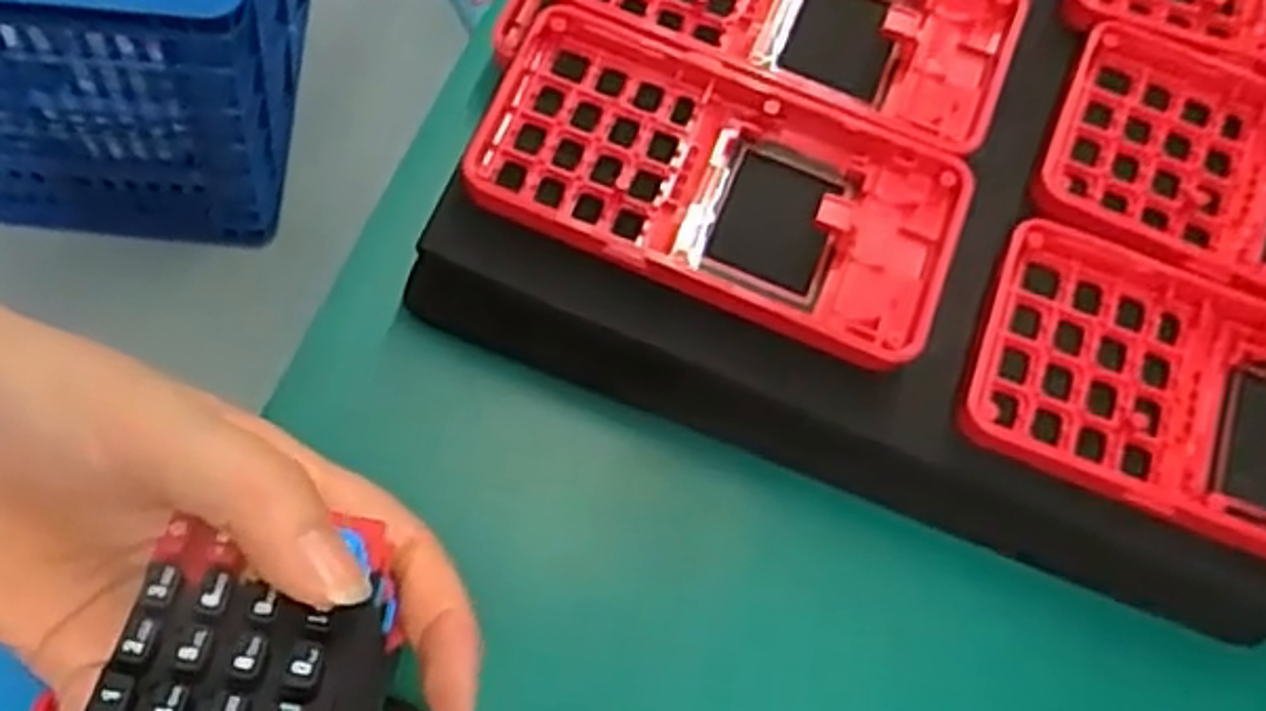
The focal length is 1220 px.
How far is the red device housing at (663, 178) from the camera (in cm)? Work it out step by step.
Edge pixels: (496, 90), (946, 279)
Physical size ≈ 12.7 cm
Size in the image = sqrt((946 - 496)^2 + (279 - 90)^2) = 488 px
Distance from the camera = focal length * physical size / size in the image = 1220 * 12.7 / 488 = 31.8 cm
